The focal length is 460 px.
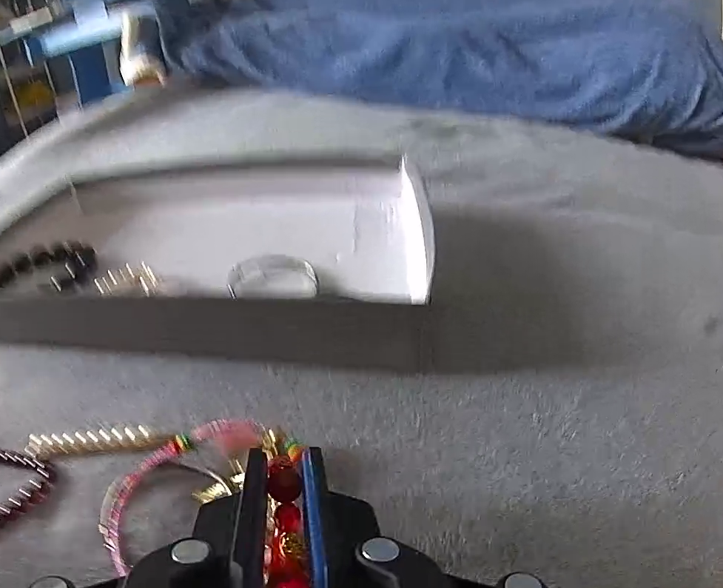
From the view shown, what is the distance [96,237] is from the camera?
0.306 metres

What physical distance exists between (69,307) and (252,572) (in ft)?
0.540

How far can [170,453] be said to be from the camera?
14.5 centimetres

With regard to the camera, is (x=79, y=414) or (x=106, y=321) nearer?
(x=79, y=414)

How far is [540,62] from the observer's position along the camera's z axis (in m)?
0.762

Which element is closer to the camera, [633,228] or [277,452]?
[277,452]

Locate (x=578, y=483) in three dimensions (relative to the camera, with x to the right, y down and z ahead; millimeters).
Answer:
(83, 65, 144)

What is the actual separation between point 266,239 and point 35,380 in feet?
0.543

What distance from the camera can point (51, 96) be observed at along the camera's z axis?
169.3 centimetres

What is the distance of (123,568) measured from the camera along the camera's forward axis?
0.106 m

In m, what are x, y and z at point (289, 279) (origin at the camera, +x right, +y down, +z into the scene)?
(-0.039, -0.008, 0.246)

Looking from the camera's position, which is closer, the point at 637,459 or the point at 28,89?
the point at 637,459

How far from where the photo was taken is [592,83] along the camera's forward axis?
0.706m

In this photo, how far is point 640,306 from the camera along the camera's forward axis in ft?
0.802

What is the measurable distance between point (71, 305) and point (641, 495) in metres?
0.252

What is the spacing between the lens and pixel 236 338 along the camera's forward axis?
0.183 metres

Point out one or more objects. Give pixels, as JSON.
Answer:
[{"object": "pink bangle", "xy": [138, 498]}]

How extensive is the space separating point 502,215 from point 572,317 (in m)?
0.135
